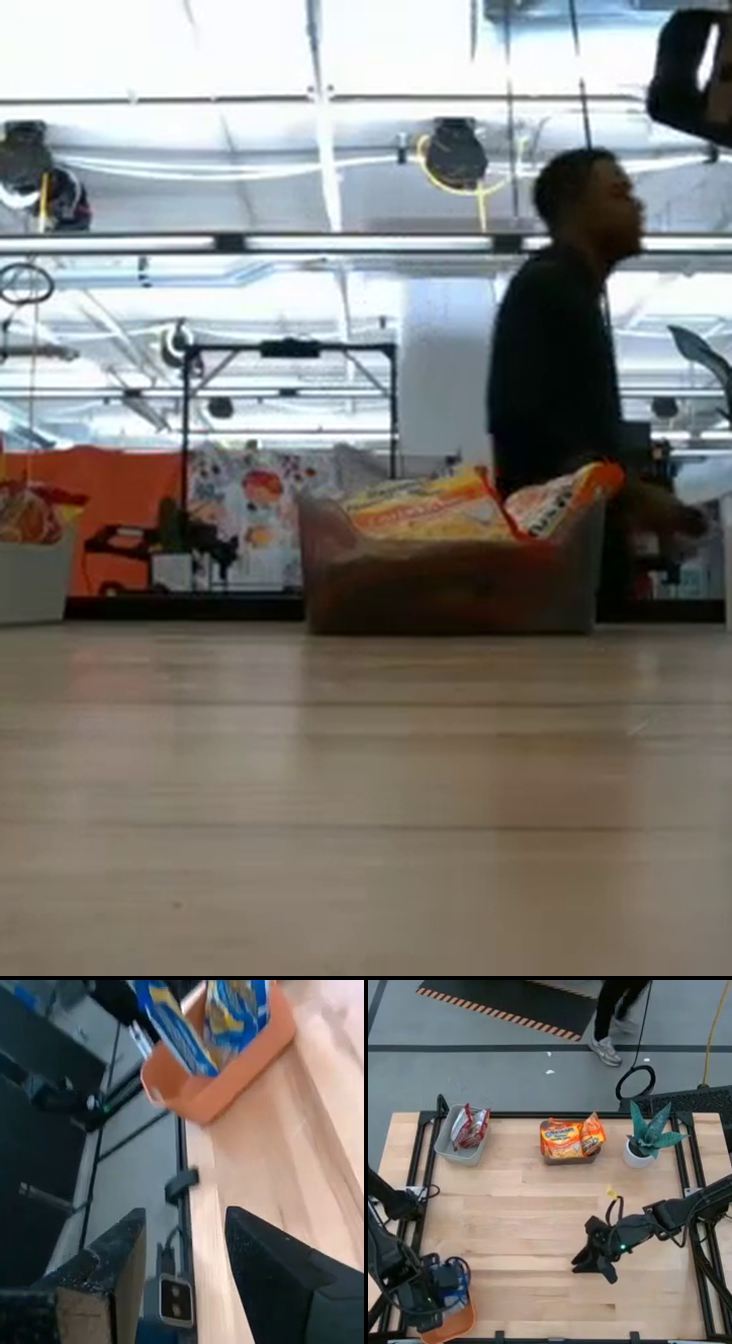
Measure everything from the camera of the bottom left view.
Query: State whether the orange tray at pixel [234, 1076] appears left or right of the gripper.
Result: right
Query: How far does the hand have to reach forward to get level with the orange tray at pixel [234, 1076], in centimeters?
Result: roughly 31.4 centimeters
